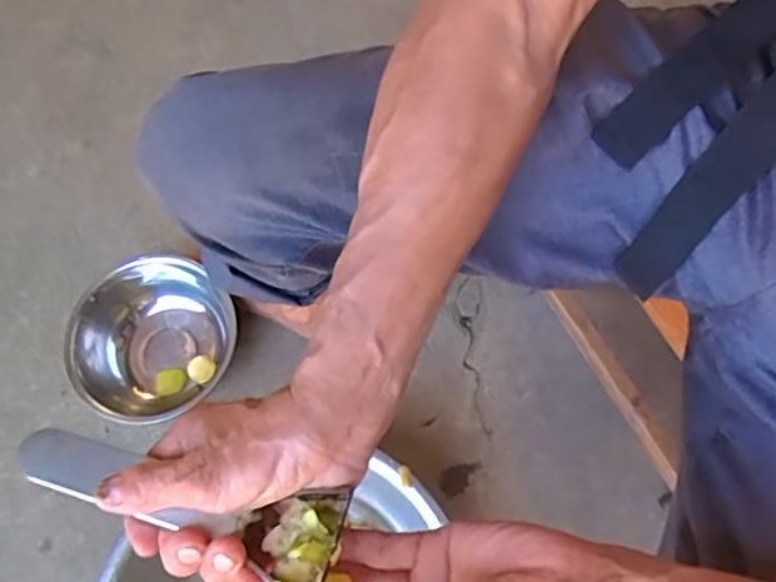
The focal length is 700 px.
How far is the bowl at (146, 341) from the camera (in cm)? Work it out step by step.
Endpoints: (64, 336), (238, 336)
Real size ≈ 20.0 cm
Apparent size = 238 − 64 = 174 px
Distance = focal length × real size / apparent size = 700 × 20.0 / 174 = 80.5 cm
